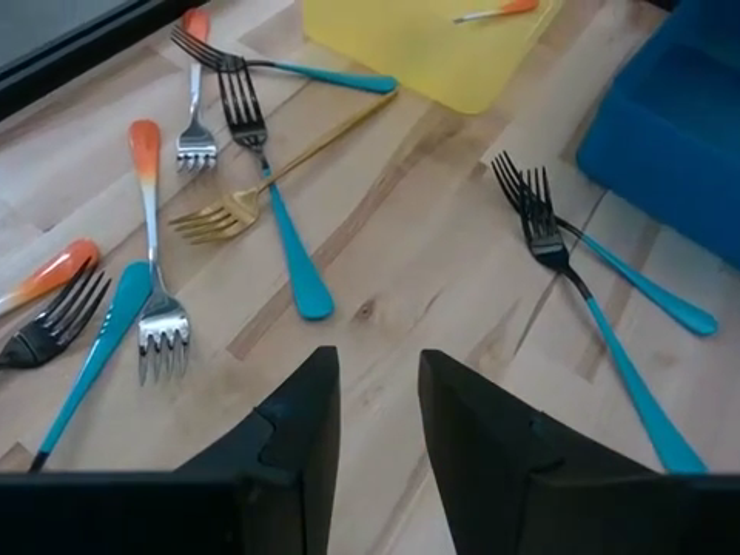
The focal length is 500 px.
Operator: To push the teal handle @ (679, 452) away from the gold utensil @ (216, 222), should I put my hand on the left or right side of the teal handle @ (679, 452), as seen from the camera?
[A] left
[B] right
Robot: A
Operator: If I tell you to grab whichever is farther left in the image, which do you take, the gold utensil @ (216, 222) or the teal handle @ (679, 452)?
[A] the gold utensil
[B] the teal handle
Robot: A
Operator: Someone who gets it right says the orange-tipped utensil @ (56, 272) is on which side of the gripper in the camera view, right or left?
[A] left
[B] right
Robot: A
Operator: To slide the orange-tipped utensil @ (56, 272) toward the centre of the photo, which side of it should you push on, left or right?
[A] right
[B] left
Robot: B
